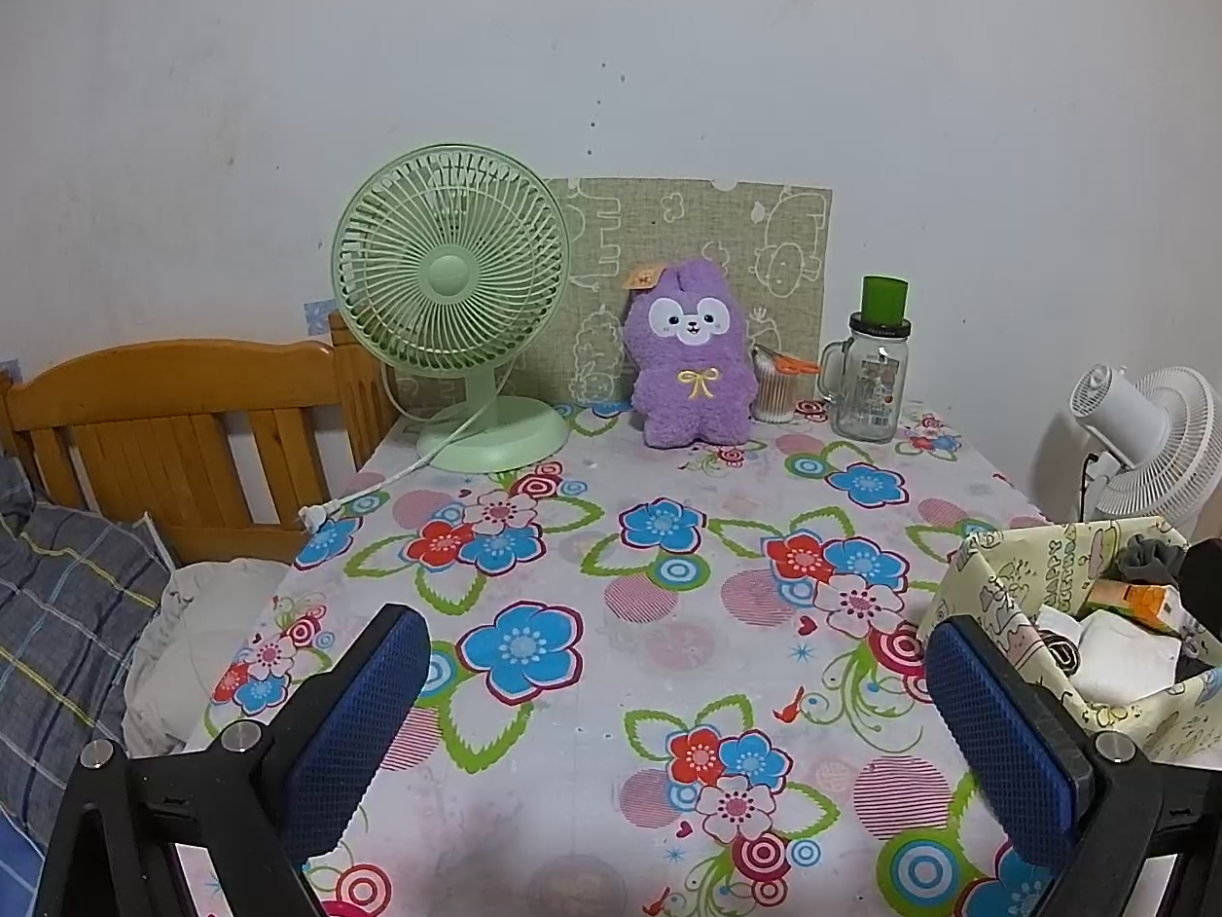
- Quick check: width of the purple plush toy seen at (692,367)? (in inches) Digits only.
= 5.1
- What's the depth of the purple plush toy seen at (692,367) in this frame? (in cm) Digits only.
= 63.8
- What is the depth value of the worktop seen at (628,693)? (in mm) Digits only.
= 342
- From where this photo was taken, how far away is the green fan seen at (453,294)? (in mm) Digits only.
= 474
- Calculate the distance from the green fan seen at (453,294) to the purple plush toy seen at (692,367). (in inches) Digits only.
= 10.5
